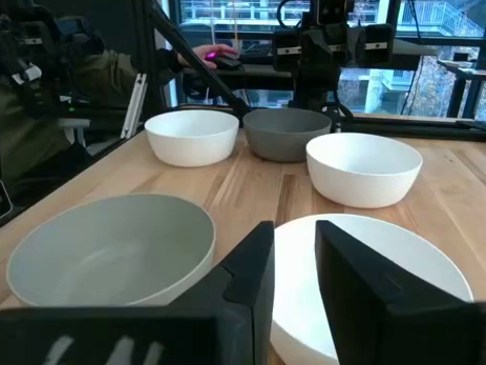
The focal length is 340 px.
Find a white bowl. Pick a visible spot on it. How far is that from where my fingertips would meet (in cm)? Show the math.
Where the fingertips would meet: at (299, 234), depth: about 10.9 cm
White bowl: at (363, 165), depth: about 53.1 cm
Forward = object depth - fingertip depth = 53.1 - 10.9 = 42.2 cm
Right of the fingertips: about 14.2 cm
Down from the fingertips: about -3.6 cm
Distance = sqrt(forward^2 + right^2 + down^2) = sqrt(42.2^2 + 14.2^2 + (-3.6)^2) = 44.7 cm
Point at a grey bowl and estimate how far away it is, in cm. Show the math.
Position in the image: (282, 142)
Edge pixels: (246, 135), (321, 135)
Size in pixels = 321 - 246 = 75 px
True size: about 12.7 cm
Depth = focal length * true size / size in pixels = 340 * 12.7 / 75 = 57.6 cm
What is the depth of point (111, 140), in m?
0.699
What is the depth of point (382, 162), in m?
0.515
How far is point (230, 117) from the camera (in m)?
0.618
